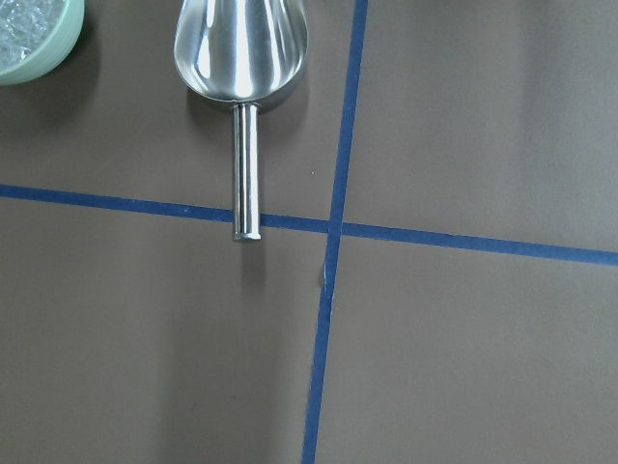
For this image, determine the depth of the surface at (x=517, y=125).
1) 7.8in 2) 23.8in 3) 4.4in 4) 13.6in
4
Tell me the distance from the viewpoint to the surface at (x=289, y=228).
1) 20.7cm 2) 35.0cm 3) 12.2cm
2
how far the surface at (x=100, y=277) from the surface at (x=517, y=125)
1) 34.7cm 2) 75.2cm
1
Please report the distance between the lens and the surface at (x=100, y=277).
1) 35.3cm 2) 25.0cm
1
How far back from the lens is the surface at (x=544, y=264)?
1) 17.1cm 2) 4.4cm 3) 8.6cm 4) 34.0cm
4
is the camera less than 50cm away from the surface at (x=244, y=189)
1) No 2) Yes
2
